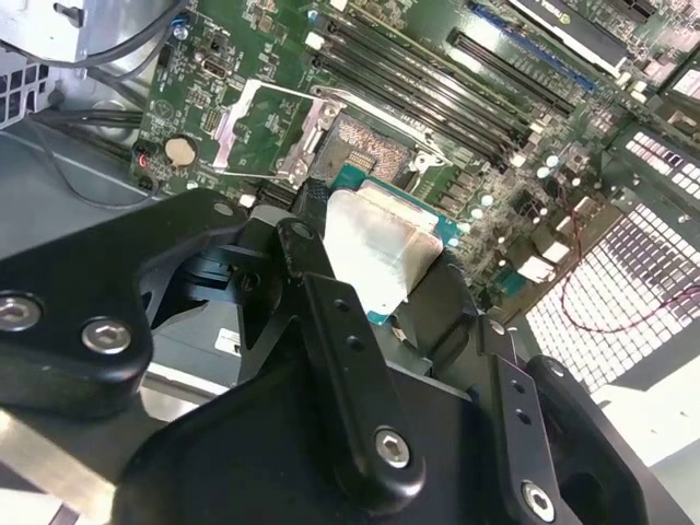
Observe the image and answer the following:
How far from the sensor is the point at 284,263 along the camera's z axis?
98 millimetres

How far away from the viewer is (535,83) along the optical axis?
0.864 feet

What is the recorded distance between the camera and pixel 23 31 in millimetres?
185

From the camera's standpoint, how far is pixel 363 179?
0.136 metres

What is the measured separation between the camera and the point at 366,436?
61 millimetres

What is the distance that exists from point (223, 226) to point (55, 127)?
11.37 inches

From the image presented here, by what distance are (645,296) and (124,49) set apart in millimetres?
311

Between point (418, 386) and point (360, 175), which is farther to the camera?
point (360, 175)

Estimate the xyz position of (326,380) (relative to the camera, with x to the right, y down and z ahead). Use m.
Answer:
(-0.003, 0.019, 0.070)

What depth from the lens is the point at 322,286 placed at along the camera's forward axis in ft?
0.291

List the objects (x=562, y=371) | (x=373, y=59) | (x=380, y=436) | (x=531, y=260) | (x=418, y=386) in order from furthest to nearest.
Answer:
(x=531, y=260)
(x=373, y=59)
(x=562, y=371)
(x=418, y=386)
(x=380, y=436)

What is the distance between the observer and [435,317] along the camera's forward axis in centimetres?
13.6

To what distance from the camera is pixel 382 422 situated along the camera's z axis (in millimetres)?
64

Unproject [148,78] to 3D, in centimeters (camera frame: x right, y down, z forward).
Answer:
(-13.3, -12.2, 28.7)

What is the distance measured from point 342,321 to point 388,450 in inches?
1.03

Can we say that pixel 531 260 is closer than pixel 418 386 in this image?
No

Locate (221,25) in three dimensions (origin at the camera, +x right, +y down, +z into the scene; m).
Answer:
(-0.075, -0.140, 0.256)

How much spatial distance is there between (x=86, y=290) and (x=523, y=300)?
32.7 centimetres

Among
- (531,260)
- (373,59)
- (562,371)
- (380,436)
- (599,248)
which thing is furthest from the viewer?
(531,260)

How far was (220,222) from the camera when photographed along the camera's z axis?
9.8 centimetres

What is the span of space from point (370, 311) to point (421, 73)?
0.175 m

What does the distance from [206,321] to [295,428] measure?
20.5 cm
